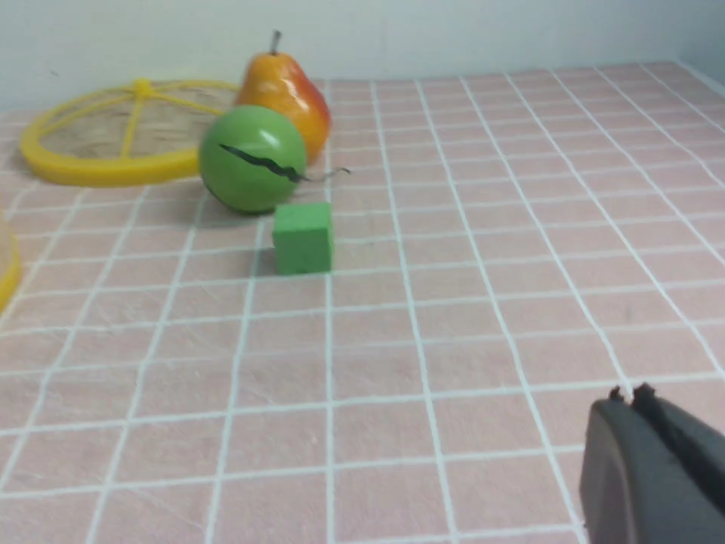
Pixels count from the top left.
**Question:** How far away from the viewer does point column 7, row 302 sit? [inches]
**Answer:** Depth: 16.3 inches.

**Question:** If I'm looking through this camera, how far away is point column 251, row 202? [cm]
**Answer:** 47.7 centimetres from the camera.

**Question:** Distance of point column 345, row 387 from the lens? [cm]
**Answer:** Point column 345, row 387 sits about 33.5 centimetres away.

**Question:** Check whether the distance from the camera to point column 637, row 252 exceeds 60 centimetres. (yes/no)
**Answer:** No.

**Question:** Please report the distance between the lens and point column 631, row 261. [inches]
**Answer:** Estimated at 16.3 inches.

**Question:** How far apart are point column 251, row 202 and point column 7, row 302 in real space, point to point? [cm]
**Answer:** Roughly 16.5 centimetres in a straight line.

